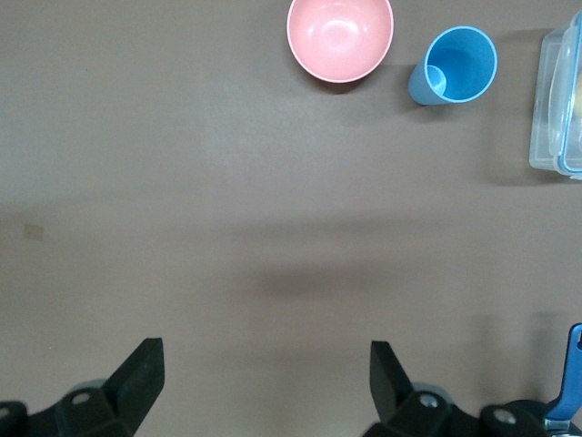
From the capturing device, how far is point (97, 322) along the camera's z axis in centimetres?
56.8

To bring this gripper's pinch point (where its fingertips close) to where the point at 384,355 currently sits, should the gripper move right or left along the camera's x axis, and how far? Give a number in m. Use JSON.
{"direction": "right", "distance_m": 0.045}

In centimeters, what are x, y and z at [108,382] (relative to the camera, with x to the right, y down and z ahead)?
(-6.0, 5.3, 11.4)

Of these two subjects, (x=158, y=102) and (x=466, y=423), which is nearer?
(x=466, y=423)

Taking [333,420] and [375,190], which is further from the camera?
[333,420]

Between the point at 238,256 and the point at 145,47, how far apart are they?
1.089ft

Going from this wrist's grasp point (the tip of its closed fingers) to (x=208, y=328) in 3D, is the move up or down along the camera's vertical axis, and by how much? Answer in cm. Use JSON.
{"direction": "down", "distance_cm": 11.5}

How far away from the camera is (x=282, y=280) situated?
1.814ft

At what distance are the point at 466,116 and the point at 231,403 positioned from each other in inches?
23.21

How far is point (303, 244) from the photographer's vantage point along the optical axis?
0.543 meters

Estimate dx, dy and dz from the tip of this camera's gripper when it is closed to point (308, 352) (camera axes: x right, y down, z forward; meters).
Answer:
(0.036, 0.157, 0.409)

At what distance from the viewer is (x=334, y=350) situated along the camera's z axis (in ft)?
1.876

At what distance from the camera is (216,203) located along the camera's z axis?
53.4cm

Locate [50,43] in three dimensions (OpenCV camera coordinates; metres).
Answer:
(-0.348, -0.253, 0.500)

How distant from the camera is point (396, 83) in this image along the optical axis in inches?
19.87

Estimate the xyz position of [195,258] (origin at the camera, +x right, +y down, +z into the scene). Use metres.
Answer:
(-0.152, 0.059, 0.548)

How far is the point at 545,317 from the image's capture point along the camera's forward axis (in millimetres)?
559

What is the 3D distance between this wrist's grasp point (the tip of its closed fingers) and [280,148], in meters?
0.393

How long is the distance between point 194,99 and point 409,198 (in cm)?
35.1

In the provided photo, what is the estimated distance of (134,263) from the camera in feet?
1.807

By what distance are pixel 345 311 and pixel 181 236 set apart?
0.928 ft

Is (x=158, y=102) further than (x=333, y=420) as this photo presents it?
No

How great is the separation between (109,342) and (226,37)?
51.0 centimetres

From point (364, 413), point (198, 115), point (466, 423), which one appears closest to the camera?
point (466, 423)

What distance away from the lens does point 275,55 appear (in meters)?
0.500

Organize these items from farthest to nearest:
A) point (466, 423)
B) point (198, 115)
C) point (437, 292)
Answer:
point (437, 292)
point (198, 115)
point (466, 423)

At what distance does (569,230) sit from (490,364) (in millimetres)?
246
